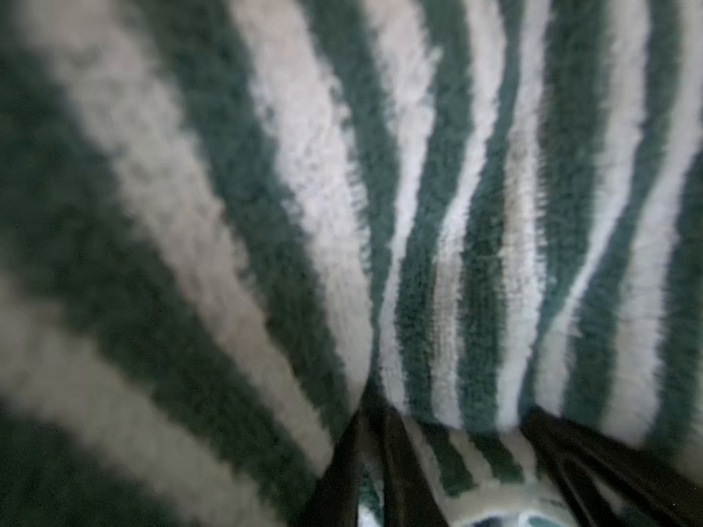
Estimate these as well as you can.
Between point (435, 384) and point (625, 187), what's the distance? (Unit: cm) 6.8
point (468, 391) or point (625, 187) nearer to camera point (625, 187)
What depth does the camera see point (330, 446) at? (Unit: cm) 8.0
